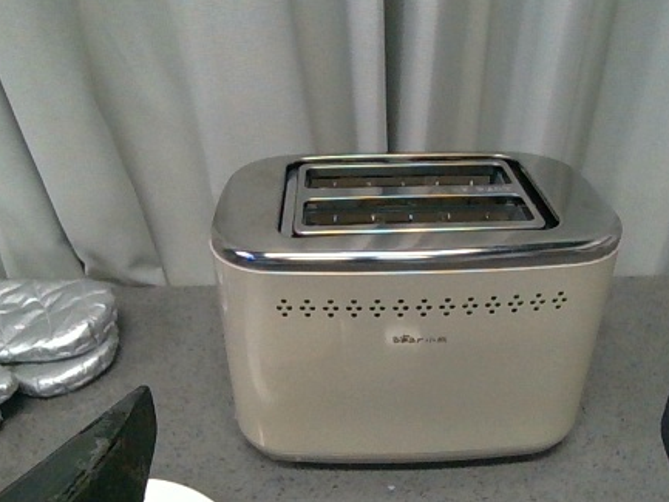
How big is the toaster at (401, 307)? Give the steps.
True size ~ 23.0 cm
Opposite edges: (222, 310), (602, 304)
Apparent size = sqrt((602 - 222)**2 + (310 - 304)**2) = 380 px
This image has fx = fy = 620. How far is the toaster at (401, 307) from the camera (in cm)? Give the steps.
Distance = focal length * true size / apparent size = 620 * 23.0 / 380 = 37.5 cm
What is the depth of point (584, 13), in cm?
51.7
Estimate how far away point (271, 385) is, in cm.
39.1
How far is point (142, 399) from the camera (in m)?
0.10
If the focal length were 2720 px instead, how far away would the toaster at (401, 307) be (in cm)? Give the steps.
Distance = focal length * true size / apparent size = 2720 * 23.0 / 380 = 164.6 cm
